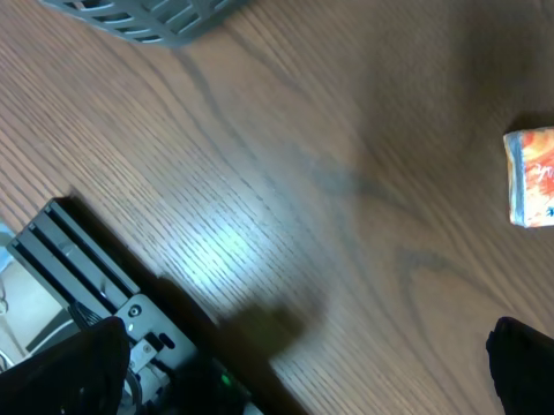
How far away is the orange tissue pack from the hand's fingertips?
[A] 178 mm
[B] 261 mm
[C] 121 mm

[B] 261 mm

